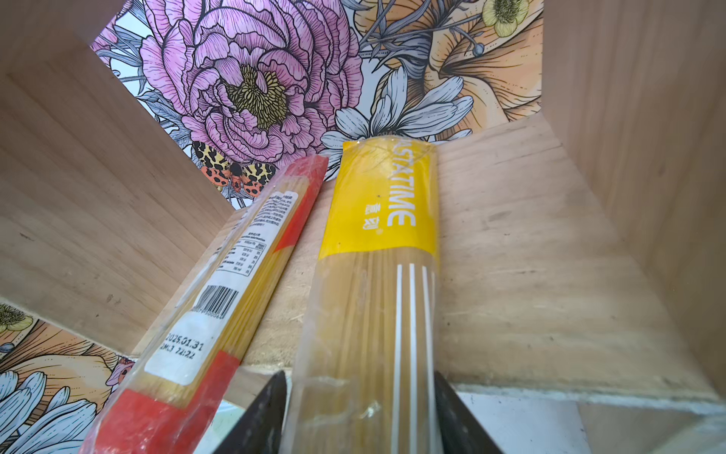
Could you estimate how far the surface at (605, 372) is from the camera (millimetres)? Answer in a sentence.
The depth of the surface at (605, 372) is 93 millimeters.

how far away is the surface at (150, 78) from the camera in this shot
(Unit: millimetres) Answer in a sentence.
Measured from the camera, the surface at (150, 78) is 416 millimeters away.

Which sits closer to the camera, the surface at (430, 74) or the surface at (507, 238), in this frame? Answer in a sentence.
Looking at the surface at (430, 74) and the surface at (507, 238), the camera sits closer to the surface at (507, 238).

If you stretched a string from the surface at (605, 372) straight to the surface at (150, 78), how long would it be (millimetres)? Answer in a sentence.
The 3D distance between the surface at (605, 372) and the surface at (150, 78) comes to 611 millimeters.

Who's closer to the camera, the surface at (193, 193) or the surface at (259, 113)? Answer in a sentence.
In the depth comparison of the surface at (193, 193) and the surface at (259, 113), the closer one is the surface at (193, 193).

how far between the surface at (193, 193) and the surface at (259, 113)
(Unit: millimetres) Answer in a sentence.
Measured in 3D, the distance from the surface at (193, 193) to the surface at (259, 113) is 198 millimeters.

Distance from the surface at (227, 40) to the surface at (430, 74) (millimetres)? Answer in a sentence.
The vector from the surface at (430, 74) to the surface at (227, 40) has a length of 308 millimeters.

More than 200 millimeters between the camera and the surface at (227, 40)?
yes

